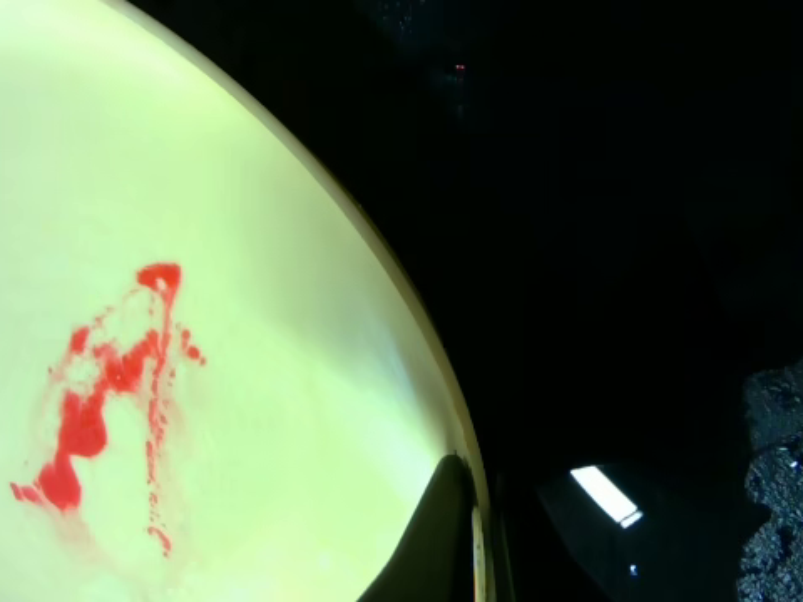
(1) how much further forward from the jaw tips to the plate at x=134, y=335
Use centimeters.
Solution: 2.0 cm.
(2) Does the end effector need a leftward or rightward shift to align with the plate at x=134, y=335?
A: left
B: right
Solution: A
(3) in my own camera frame should I move up or down so I'm pointing straight at the plate at x=134, y=335
A: up
B: down
Solution: A
